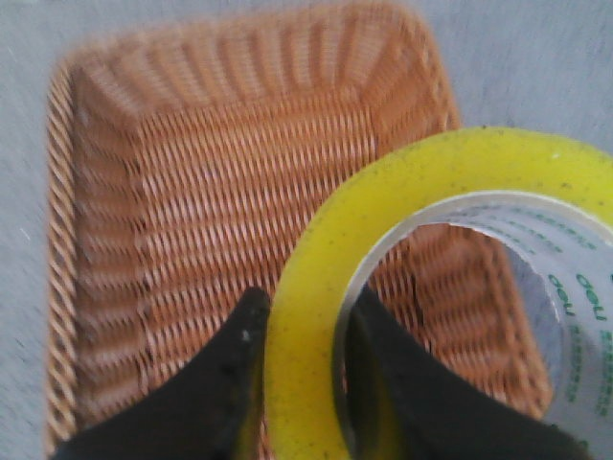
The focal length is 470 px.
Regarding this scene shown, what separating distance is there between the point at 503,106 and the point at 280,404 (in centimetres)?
36.0

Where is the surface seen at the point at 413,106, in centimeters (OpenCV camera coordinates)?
(6.8, -6.7, 30.6)

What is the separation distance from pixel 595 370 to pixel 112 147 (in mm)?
288

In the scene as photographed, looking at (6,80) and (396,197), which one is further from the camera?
(6,80)

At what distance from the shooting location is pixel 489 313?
0.257m

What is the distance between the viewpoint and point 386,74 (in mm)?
325

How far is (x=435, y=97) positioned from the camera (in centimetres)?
29.3

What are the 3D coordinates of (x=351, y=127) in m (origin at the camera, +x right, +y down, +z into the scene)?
(0.032, -0.060, 0.344)

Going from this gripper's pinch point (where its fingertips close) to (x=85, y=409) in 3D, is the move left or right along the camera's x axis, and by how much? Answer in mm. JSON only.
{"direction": "left", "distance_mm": 111}

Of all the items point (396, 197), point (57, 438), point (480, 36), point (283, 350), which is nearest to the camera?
point (283, 350)

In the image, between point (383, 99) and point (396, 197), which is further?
point (383, 99)

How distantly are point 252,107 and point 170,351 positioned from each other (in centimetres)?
17.6

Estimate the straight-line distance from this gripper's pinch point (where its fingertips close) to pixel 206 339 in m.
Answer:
0.198

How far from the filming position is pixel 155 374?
11.38 inches

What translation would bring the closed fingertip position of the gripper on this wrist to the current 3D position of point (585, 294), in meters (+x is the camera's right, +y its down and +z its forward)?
(0.077, -0.010, 0.015)

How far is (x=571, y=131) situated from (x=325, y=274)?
13.25 inches

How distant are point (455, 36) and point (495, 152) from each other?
0.326 meters

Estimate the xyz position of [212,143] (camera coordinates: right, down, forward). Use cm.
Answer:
(-6.8, -4.9, 33.9)

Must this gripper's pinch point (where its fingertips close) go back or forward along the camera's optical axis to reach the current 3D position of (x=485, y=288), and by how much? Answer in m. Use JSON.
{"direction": "forward", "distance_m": 0.144}

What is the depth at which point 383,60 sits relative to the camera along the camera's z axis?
32.4 centimetres

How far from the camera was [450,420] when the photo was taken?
0.197 ft

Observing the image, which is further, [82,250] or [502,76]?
[502,76]

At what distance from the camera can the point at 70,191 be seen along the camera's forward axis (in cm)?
26.9

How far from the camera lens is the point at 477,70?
1.250ft

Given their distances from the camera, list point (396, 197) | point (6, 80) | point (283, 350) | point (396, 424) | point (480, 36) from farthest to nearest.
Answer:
point (480, 36) → point (6, 80) → point (396, 197) → point (283, 350) → point (396, 424)

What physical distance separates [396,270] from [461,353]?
6.3 cm

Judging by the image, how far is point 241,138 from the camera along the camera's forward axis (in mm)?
341
